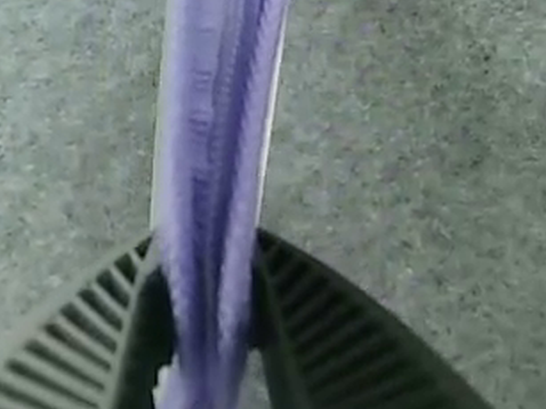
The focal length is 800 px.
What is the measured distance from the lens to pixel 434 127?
352 millimetres

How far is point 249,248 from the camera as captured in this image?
12.3 cm

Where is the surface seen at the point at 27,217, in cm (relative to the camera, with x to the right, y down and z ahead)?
(-10.2, 0.6, 33.4)

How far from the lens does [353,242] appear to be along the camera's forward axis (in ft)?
1.082

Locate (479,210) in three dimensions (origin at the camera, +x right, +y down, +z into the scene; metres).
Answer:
(0.085, 0.002, 0.335)

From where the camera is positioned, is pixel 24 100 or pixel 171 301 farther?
pixel 24 100

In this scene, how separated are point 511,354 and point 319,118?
12.4 centimetres

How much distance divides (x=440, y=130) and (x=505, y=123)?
1.14 inches

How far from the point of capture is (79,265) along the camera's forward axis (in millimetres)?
325

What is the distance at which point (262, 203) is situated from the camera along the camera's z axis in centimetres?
33.7

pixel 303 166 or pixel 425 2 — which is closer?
pixel 303 166

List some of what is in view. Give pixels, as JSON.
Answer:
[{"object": "pouch", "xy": [226, 13]}]

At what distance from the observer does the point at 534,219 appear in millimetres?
333

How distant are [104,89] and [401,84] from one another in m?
0.135

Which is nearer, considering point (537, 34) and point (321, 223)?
point (321, 223)

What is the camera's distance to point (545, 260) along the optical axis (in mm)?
326

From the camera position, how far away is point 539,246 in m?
0.328

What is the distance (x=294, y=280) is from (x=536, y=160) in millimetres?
255
